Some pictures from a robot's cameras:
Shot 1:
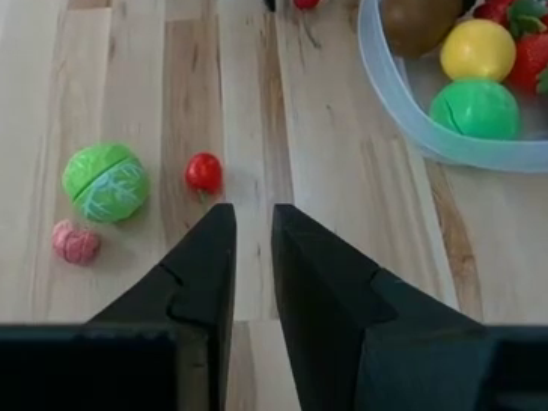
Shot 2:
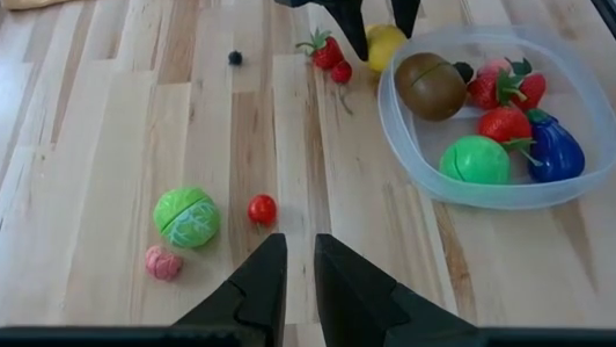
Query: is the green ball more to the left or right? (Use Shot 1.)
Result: left
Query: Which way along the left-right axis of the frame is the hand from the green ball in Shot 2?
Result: right
